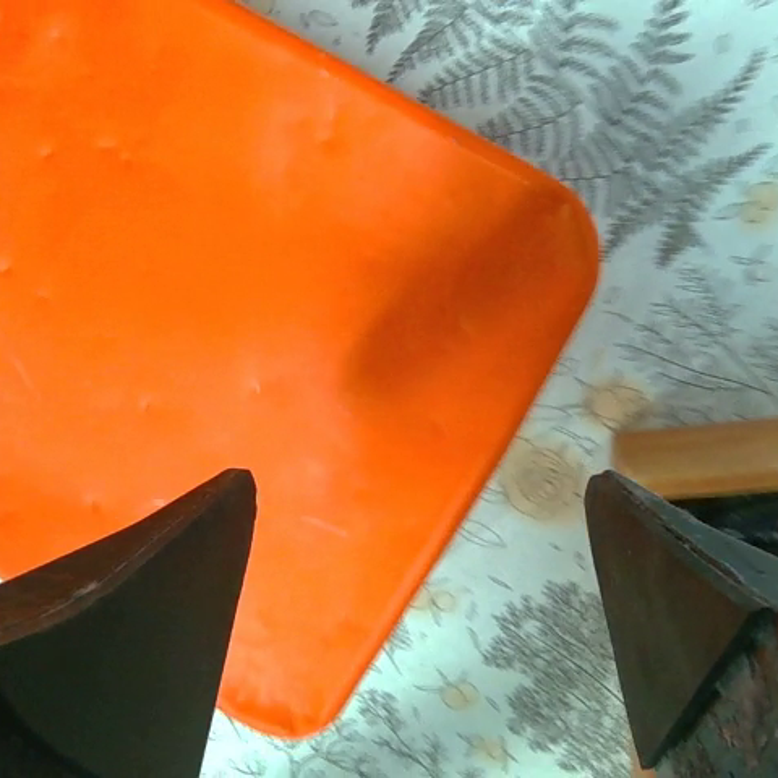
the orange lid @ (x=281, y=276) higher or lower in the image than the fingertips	Higher
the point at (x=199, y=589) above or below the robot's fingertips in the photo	Below
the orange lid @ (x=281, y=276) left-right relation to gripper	Left
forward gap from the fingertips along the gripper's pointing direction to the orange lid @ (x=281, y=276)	0.066 metres
